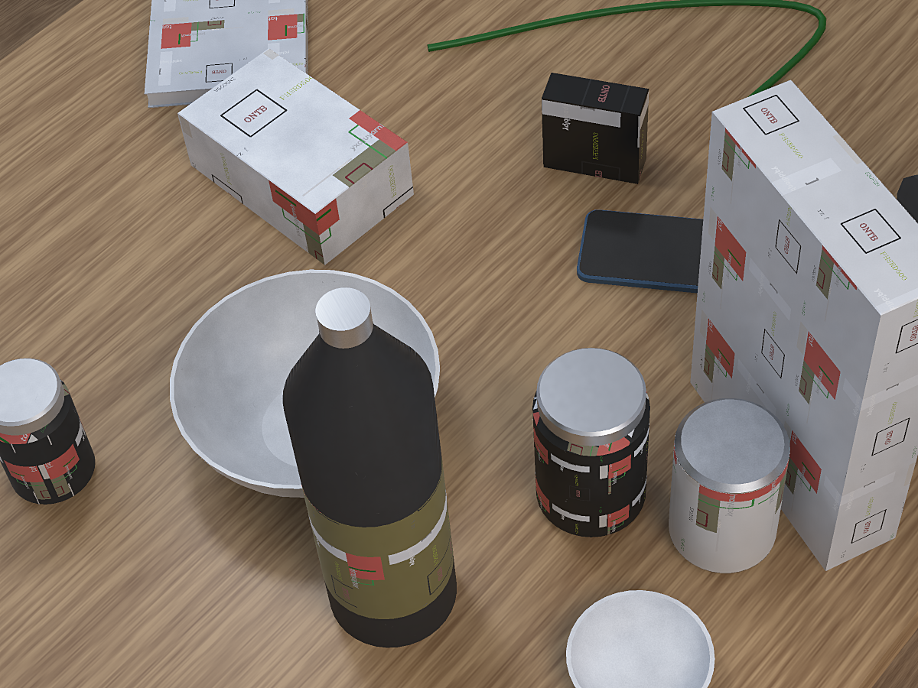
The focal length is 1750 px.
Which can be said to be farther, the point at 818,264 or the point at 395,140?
the point at 395,140

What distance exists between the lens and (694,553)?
118.4cm

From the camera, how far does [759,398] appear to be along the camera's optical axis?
3.871 ft

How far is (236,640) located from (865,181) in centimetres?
51.4

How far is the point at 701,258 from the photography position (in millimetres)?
1177

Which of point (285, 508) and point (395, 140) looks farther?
point (395, 140)

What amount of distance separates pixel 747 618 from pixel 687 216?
35.9 cm

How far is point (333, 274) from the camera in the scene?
1292 mm

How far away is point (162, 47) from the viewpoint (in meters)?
1.521

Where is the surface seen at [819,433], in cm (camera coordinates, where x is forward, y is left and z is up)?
(110.9, -22.8, -5.7)

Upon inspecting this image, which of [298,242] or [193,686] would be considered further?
[298,242]

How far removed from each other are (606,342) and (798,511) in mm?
209

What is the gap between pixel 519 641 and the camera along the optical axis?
3.848ft

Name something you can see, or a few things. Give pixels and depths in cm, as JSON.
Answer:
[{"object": "jar", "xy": [590, 442], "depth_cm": 112.4}]

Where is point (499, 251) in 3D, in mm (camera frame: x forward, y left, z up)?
(1381, -32, 73)

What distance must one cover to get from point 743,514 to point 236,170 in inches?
20.05

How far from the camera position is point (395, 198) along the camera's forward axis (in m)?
1.404

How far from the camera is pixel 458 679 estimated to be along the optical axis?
3.801 feet
